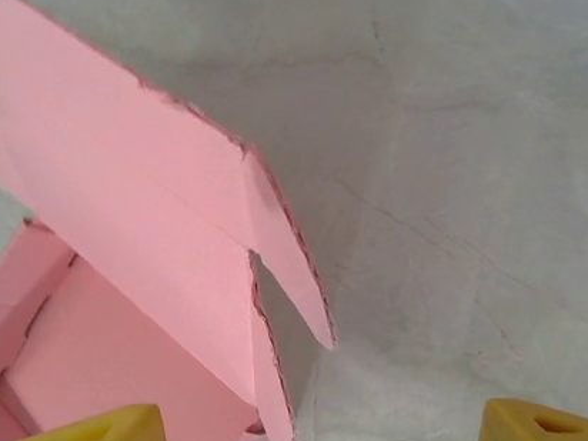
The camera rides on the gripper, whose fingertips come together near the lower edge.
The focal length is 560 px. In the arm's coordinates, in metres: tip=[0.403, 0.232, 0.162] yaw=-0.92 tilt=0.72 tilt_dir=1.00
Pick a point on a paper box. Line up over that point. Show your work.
Paper box: pixel (151, 264)
Where the gripper would land: (422, 379)
Gap right in the picture ≈ -0.080 m
Gap up in the picture ≈ 0.042 m
Picture right, in the arm's axes = (cos(yaw), sin(yaw)) = (cos(-0.92), sin(-0.92)) = (0.606, -0.796)
Picture up, in the arm's axes = (-sin(yaw), cos(yaw)) = (0.796, 0.606)
Move = gap right · picture right + gap up · picture up = -0.080 · (0.606, -0.796) + 0.042 · (0.796, 0.606) = (-0.015, 0.089) m
Goal = tip + move = (0.403, 0.232) + (-0.015, 0.089) = (0.388, 0.321) m
Distance to move = √((-0.015)² + 0.089²) = 0.090 m
Already lined up (within 0.02 m)? 0.090 ≥ 0.02, so no
